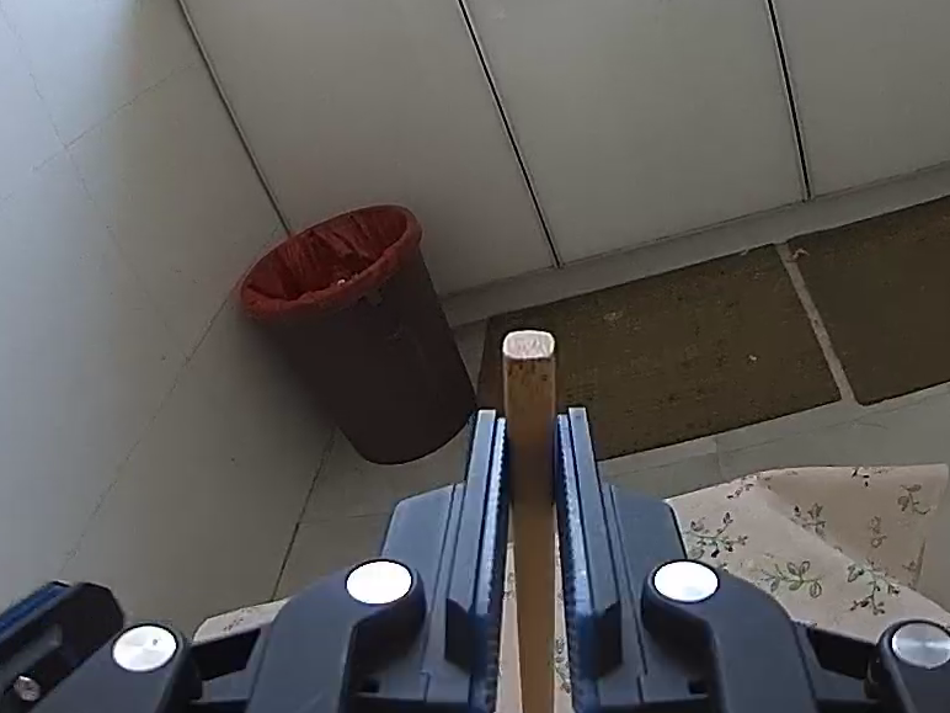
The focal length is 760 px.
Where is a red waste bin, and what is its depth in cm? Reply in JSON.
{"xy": [345, 299], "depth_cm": 89.1}
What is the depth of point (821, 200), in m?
1.12
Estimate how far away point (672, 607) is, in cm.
7.6
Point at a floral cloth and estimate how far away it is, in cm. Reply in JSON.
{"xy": [850, 567], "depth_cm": 40.1}
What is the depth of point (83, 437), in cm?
65.9
